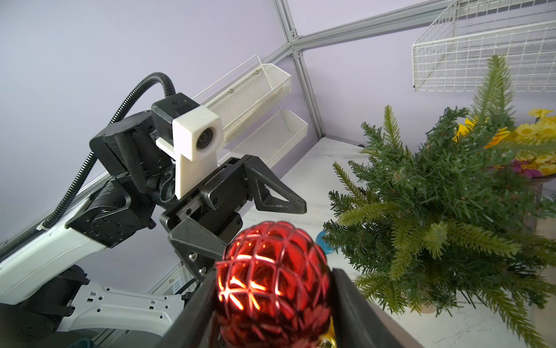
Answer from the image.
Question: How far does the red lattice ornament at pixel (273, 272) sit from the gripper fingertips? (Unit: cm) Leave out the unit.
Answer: 2.6

